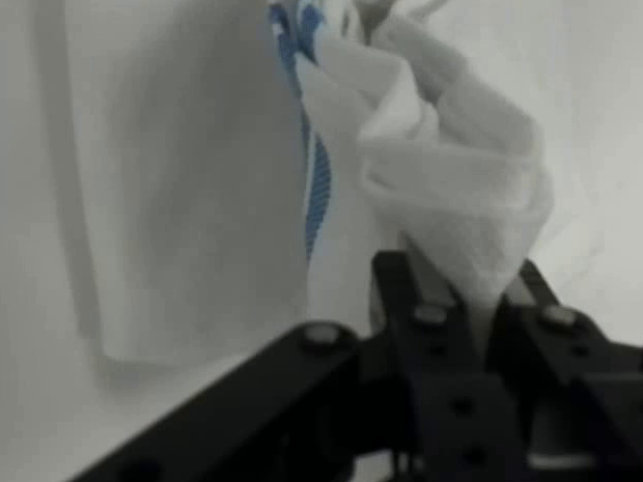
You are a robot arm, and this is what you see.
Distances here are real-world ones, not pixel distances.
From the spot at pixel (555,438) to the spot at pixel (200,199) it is 16.4 cm.
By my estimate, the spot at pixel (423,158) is 14.7 cm from the camera.
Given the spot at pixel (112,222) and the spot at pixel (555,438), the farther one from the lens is the spot at pixel (112,222).
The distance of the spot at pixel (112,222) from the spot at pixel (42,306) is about 5.3 cm.
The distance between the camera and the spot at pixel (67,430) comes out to 32.3 cm.
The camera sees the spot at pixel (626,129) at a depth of 41.8 cm.
